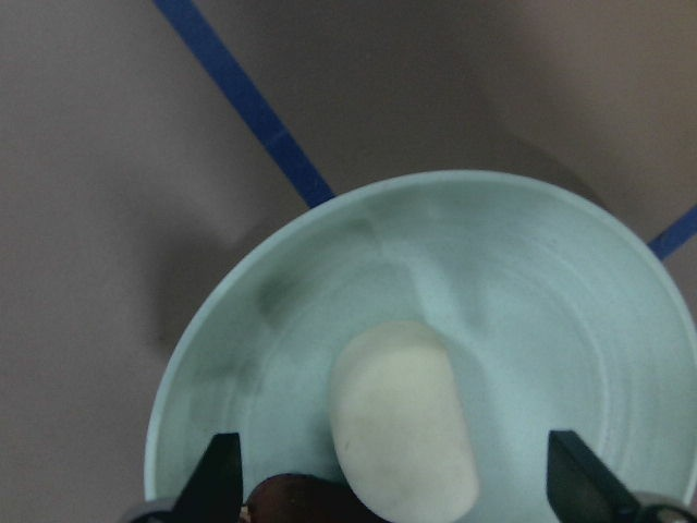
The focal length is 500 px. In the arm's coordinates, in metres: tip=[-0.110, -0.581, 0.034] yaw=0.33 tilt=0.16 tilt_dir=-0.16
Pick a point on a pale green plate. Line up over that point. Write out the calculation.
Pale green plate: pixel (564, 326)
Going straight down, the gripper lands at: (390, 444)
Error right in the picture ~ 0.075 m
Error up in the picture ~ 0.026 m
Picture right, in the arm's axes = (cos(yaw), sin(yaw)) = (cos(0.33), sin(0.33)) = (0.946, 0.324)
Picture up, in the arm's axes = (-sin(yaw), cos(yaw)) = (-0.324, 0.946)
Move = error right * picture right + error up * picture up = 0.075 * (0.946, 0.324) + 0.026 * (-0.324, 0.946) = (0.063, 0.049) m
Goal = tip + move = (-0.110, -0.581) + (0.063, 0.049) = (-0.047, -0.532) m
Length of the move = sqrt(0.063**2 + 0.049**2) = 0.080 m
Already lined up (within 0.02 m)? 0.080 >= 0.02, so no
